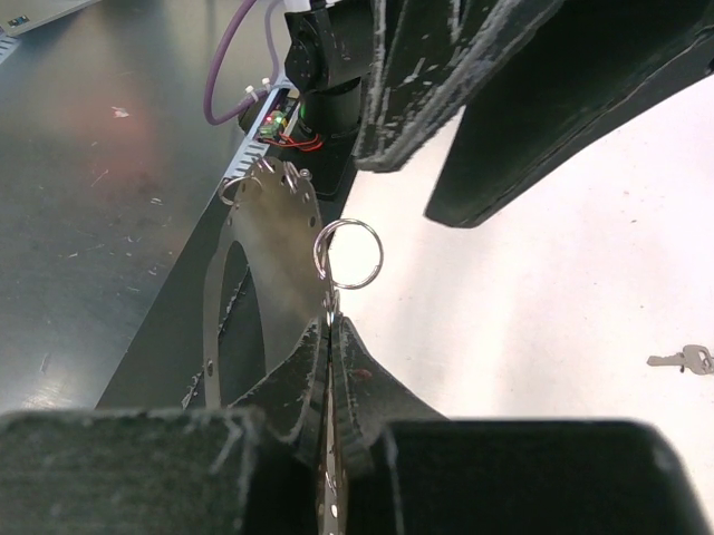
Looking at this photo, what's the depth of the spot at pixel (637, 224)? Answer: 18.6 inches
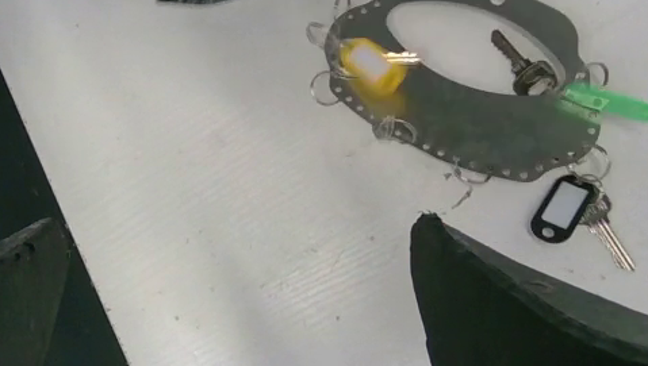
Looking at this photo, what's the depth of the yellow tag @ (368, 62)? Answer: 15.2 inches
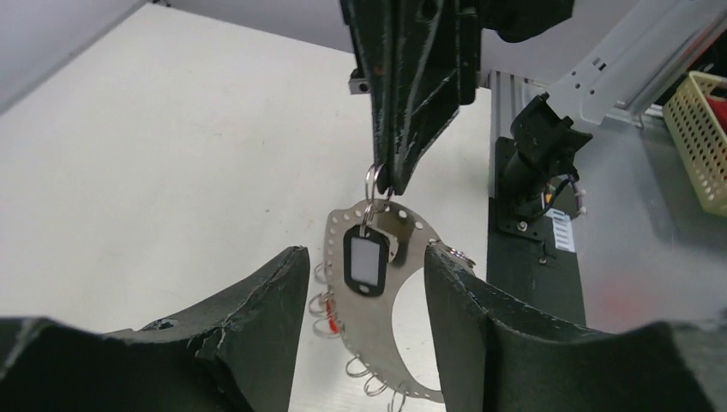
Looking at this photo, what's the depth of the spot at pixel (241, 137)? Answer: 22.2 inches
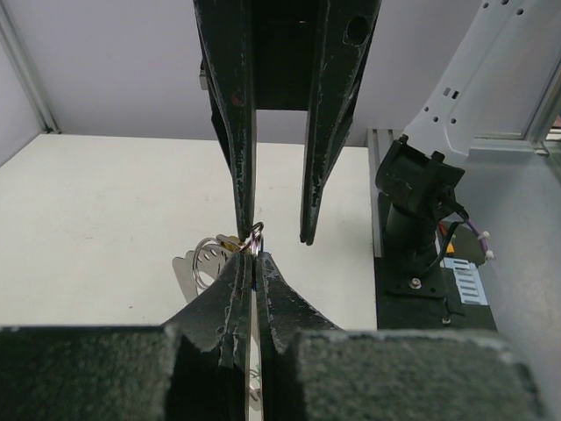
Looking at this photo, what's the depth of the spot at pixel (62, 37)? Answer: 28.1 inches
